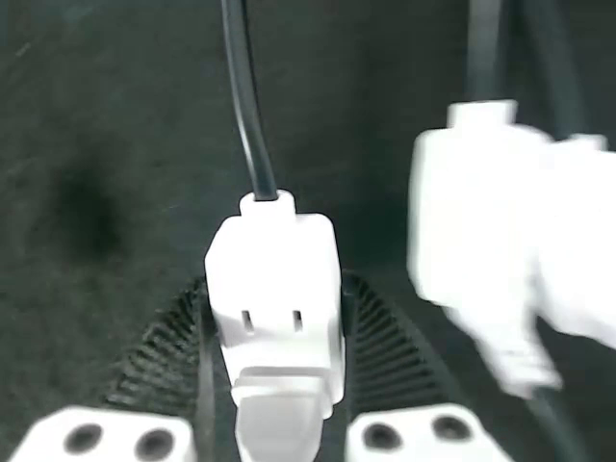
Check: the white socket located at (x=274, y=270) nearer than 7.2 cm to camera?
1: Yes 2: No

2

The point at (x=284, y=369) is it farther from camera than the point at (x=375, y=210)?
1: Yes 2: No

2

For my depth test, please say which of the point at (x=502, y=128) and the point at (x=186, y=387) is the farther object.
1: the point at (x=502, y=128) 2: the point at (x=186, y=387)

1

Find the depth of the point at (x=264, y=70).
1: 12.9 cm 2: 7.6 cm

1

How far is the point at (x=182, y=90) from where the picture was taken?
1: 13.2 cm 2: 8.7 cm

1

